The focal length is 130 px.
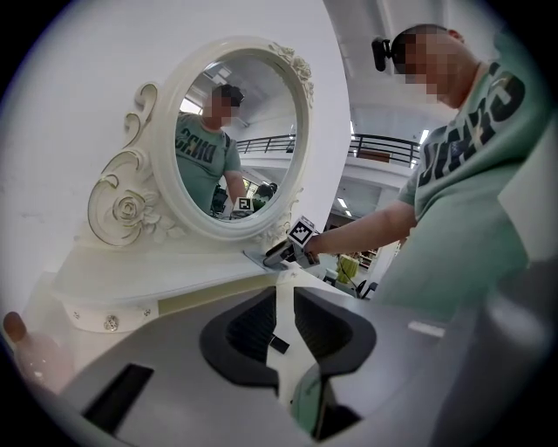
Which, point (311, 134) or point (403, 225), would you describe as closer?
point (403, 225)

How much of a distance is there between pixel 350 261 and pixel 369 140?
135.72 inches

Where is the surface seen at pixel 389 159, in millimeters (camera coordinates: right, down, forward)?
(2663, -1565, 2511)

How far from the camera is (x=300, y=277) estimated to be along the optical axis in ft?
2.094

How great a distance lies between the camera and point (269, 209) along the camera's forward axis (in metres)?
0.511

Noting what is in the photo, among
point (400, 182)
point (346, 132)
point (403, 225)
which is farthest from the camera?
point (400, 182)

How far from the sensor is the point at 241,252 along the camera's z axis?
0.451 meters

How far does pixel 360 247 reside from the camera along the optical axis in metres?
0.351

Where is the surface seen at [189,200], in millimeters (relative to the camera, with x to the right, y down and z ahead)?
(-204, -51, 259)

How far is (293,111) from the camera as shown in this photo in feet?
1.525

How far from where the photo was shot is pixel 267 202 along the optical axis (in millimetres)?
508

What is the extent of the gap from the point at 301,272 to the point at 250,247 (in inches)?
14.29

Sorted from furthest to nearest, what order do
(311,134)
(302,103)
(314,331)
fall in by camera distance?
(311,134), (302,103), (314,331)

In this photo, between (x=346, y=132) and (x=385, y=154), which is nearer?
(x=346, y=132)

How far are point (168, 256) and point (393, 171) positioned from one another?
11.535 feet

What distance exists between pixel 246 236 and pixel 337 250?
0.295m

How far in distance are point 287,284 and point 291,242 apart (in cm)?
23.4

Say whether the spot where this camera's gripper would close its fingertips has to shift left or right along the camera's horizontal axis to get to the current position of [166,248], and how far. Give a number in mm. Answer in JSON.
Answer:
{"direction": "left", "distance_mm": 277}

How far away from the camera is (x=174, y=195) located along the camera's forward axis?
229 millimetres

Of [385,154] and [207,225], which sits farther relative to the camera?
[385,154]

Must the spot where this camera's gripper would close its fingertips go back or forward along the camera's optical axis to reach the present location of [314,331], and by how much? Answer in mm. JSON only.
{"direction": "back", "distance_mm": 36}

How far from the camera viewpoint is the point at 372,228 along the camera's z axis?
32.8 cm

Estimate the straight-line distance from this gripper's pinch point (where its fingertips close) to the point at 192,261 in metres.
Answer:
0.288

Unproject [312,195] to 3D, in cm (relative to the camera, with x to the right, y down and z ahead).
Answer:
(18.7, -16.4, 75.4)

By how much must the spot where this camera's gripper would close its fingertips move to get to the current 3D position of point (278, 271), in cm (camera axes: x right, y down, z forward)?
(-1.5, 11.0, 32.1)

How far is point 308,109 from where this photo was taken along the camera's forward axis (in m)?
0.448
